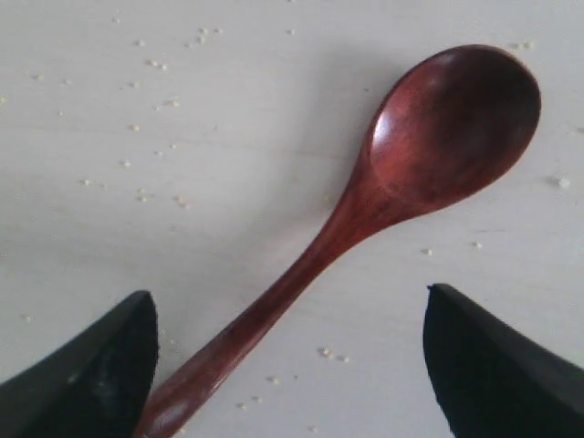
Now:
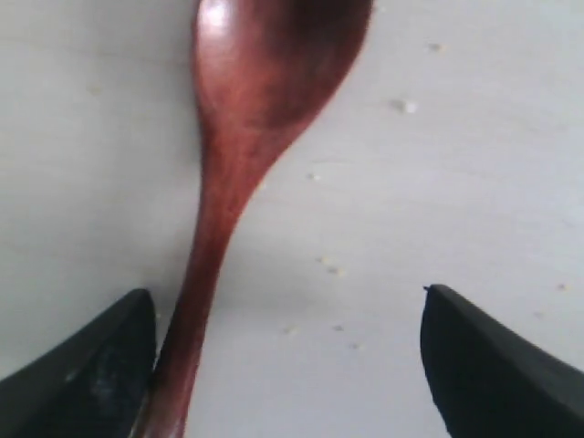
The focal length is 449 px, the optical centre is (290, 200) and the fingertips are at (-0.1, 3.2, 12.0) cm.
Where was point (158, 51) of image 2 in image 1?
[339, 150]
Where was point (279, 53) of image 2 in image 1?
[438, 147]
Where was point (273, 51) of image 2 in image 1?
[433, 144]
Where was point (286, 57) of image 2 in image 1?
[442, 151]
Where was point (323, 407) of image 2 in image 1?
out of view
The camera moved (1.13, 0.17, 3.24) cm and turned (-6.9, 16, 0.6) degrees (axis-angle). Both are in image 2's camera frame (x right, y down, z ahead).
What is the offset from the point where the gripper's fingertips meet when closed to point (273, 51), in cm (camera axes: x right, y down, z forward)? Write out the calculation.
Match in image 1: (433, 144)
Lens distortion: small
Without the rotation = (433, 144) rotated by (6.9, -16, -0.6) degrees = (304, 91)
Parallax in y = 91 - 51 = 40 px
Pixels from centre = 91 - 200 = -109 px
Depth = (focal length * move down - pixels from centre * move ahead) / parallax = (449 * 0.17 - (-109) * 3.24) / 40 = (76.33 - (-353.16)) / 40 = 429.49 / 40 = 10.7 cm
Right of the camera = (x - centre x) * depth / focal length = (273 - 290) * 10.7 / 449 = -0.4 cm
Down from the camera = (y - centre y) * depth / focal length = (51 - 200) * 10.7 / 449 = -3.6 cm
From the fingertips = (right, down, depth) - fingertips = (-0.4, -3.6, 10.7) - (-0.1, 3.2, 12.0) = (-0.3, -6.8, -1.3) cm
If I closed now, would that point be between the fingertips? no
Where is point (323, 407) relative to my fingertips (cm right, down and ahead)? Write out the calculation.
Match in image 1: out of view, so can't triangulate
Depth ≈ 13.8 cm
Right of the camera = (x - centre x) * depth / focal length = (323 - 290) * 13.8 / 449 = 1.0 cm
Down from the camera = (y - centre y) * depth / focal length = (407 - 200) * 13.8 / 449 = 6.4 cm
From the fingertips = (right, down, depth) - fingertips = (1.0, 6.4, 13.8) - (-0.1, 3.2, 12.0) = (1.1, 3.2, 1.8) cm
If I closed now, would that point be between the fingertips? no
